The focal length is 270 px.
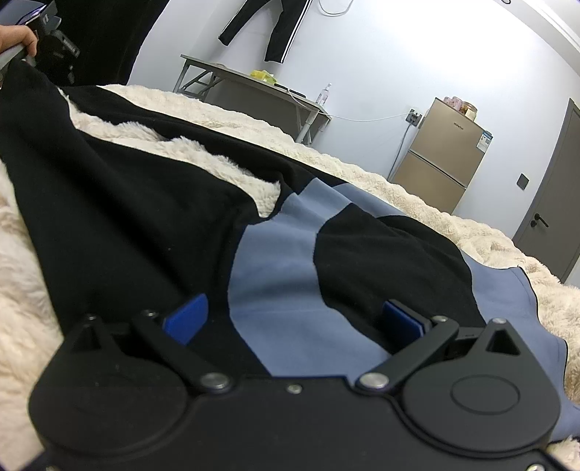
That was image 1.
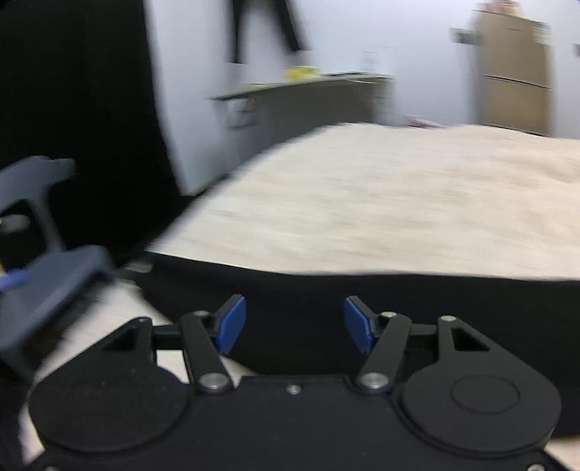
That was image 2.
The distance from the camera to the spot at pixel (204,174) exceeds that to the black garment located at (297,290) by 1.71 m.
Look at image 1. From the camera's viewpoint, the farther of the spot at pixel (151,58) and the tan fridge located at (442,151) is the spot at pixel (151,58).
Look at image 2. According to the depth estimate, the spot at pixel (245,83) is 1.69 m from the camera.
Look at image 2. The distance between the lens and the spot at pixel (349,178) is 0.48 m.
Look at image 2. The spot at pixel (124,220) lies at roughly 1.31 m from the camera.
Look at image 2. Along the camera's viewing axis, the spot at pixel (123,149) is 1.23 m out.
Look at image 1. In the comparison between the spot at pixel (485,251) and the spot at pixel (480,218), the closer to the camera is the spot at pixel (485,251).
